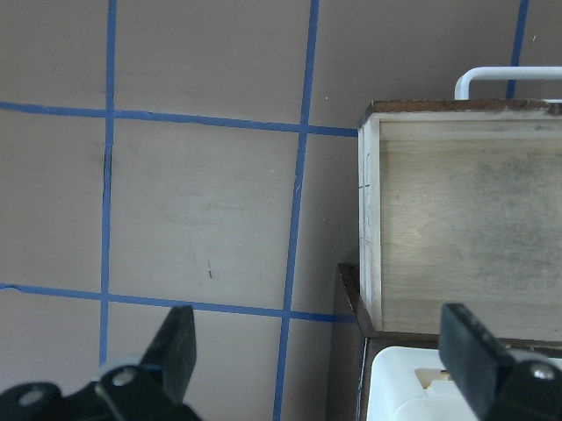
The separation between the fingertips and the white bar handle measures 13 inches.
